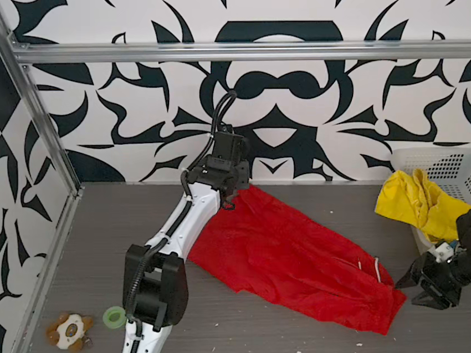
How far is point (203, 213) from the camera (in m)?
0.754
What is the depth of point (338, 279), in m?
0.973
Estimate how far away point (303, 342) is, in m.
0.929
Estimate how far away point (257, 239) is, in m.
1.111
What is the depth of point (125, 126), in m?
1.133
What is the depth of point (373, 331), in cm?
91.2
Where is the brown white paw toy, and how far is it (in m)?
(71, 331), 0.912 m
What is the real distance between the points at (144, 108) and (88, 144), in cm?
21.1
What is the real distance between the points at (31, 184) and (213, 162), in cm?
53.1
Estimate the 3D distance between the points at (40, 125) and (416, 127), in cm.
100.7
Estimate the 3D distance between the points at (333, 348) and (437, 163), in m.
0.651
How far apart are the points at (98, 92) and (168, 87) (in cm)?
17.7
